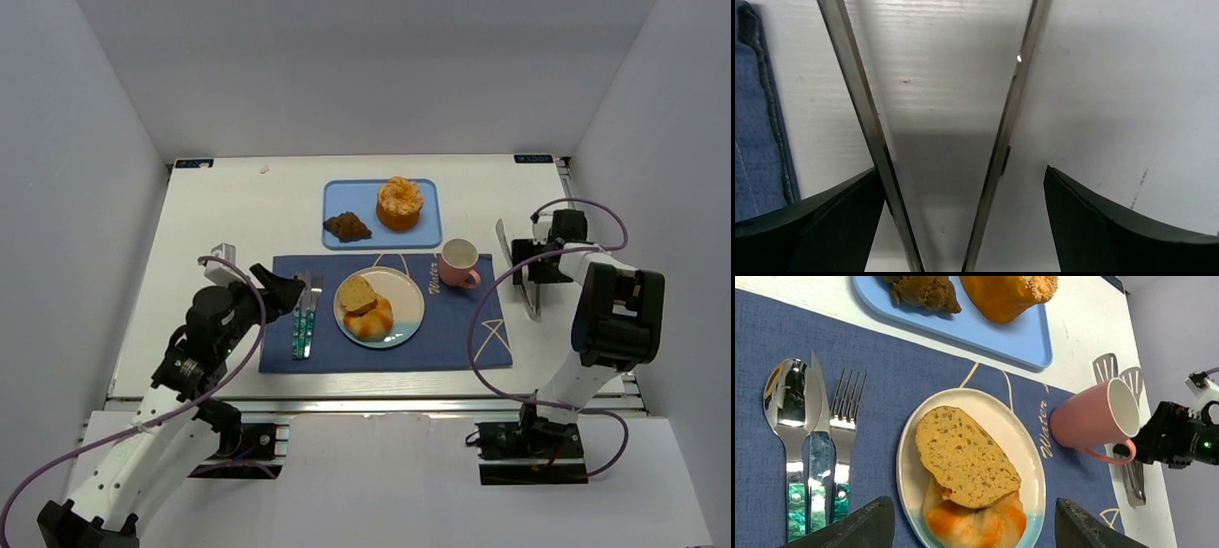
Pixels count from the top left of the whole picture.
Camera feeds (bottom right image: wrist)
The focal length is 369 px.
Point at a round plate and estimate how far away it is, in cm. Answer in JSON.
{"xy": [1033, 471], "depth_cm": 47.5}
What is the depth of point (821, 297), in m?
0.34
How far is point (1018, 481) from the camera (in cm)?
35.1
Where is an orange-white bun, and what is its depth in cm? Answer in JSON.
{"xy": [975, 522], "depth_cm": 34.7}
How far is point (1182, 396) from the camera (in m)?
0.80
